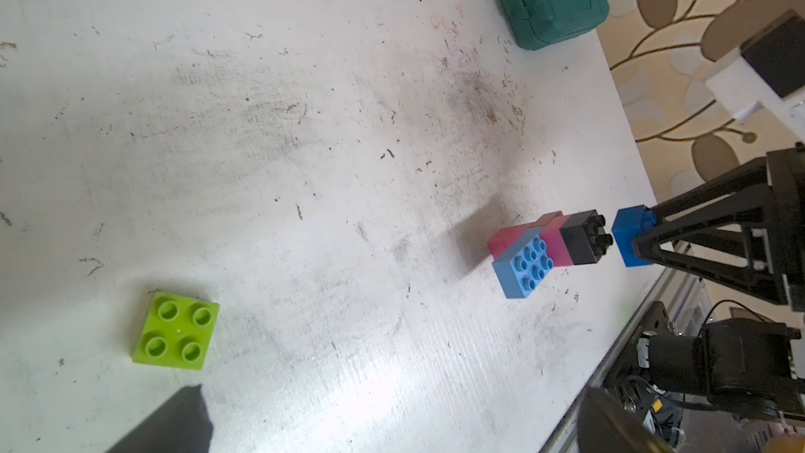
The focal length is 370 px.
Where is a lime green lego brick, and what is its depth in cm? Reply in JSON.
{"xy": [179, 327], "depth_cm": 18.9}
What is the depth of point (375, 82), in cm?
32.5
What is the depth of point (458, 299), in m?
0.330
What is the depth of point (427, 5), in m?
0.388
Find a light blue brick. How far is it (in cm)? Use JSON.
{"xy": [523, 266], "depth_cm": 30.3}
